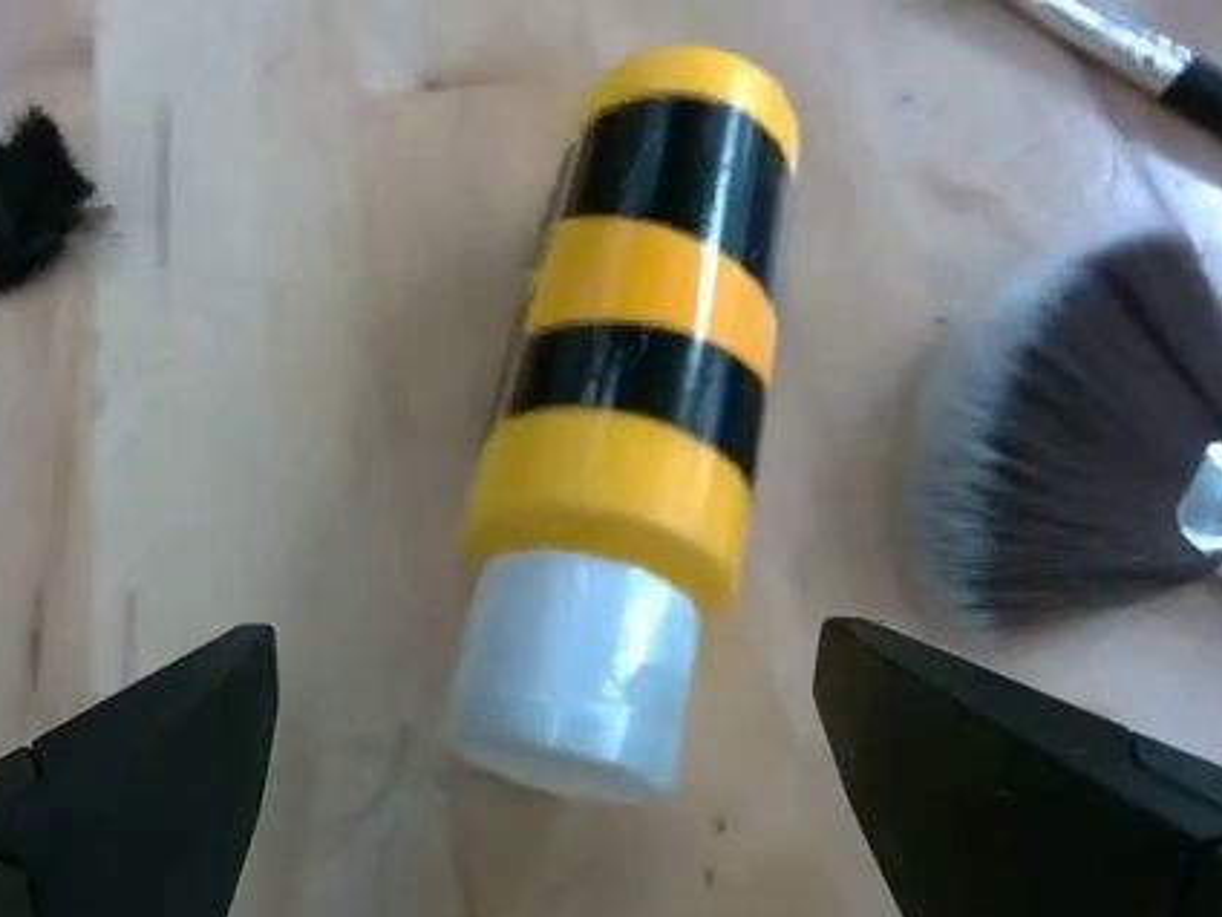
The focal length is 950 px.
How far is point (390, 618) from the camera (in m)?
0.13
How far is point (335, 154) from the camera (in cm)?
16.0
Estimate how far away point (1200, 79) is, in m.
0.16
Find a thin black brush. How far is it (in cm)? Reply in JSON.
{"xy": [30, 191], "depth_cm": 14.8}
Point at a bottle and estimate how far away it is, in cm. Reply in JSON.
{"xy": [606, 534], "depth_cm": 10.0}
